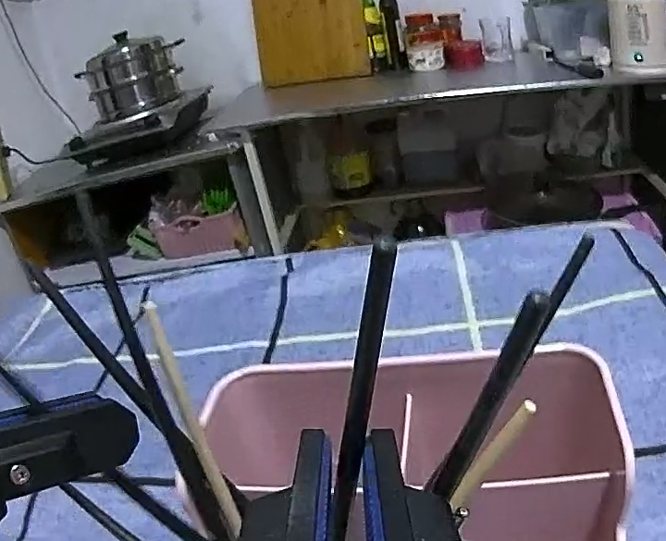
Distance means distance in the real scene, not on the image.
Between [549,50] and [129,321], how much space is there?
141.5 centimetres

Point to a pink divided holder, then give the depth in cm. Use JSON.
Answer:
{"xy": [409, 372], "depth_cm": 21.3}

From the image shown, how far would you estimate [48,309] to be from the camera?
63.7 cm

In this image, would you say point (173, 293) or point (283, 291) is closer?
point (283, 291)

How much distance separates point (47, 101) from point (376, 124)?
3.367 feet

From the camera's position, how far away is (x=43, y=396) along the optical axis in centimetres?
47.8

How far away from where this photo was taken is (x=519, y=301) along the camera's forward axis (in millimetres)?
463

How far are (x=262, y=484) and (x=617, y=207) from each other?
1339 millimetres

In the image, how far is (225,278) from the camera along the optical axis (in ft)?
1.951

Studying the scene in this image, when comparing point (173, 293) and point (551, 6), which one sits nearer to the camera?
point (173, 293)

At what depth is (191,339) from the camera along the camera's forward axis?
1.683ft

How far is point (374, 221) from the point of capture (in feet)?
5.545

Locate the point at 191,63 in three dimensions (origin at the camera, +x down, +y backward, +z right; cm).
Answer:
(-62.6, -160.0, -42.2)

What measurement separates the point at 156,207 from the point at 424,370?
1.291 metres

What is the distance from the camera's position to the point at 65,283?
145.0 centimetres

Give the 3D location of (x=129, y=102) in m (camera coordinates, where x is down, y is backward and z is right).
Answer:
(-0.431, -1.338, -0.512)

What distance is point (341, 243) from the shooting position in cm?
164.6

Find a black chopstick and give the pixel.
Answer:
(367, 352)

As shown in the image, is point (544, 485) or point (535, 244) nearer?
point (544, 485)
